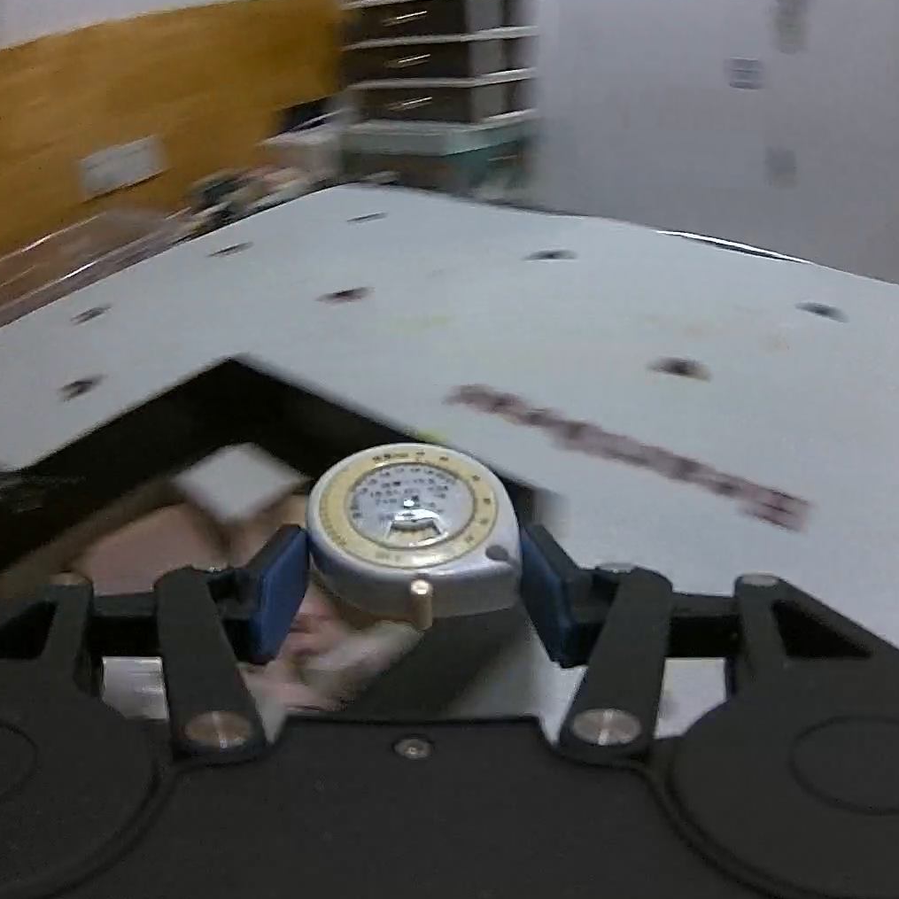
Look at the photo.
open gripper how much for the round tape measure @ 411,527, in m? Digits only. 0.040
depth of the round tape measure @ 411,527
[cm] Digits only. 12.8
